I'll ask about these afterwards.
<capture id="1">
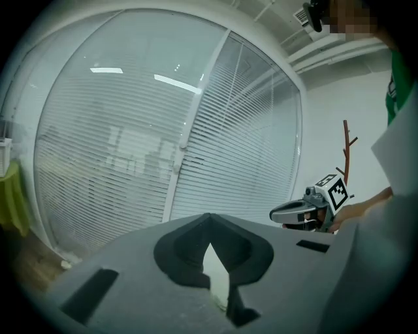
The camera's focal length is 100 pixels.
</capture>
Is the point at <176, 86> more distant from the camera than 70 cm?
no

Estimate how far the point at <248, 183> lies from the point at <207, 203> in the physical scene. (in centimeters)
approx. 29.6 cm

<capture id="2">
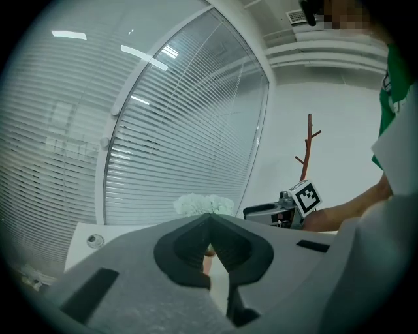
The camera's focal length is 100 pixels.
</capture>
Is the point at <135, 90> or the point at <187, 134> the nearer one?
the point at <135, 90>

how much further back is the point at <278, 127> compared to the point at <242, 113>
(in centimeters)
approx. 16.8 cm

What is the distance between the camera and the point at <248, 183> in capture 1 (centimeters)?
approx. 60.7 cm

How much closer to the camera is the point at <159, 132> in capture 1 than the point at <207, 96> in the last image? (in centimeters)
8.7 cm

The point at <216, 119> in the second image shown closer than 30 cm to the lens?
no

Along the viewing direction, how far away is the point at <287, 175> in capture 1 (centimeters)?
approx. 80.9 cm

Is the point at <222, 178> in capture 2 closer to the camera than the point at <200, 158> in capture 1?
no

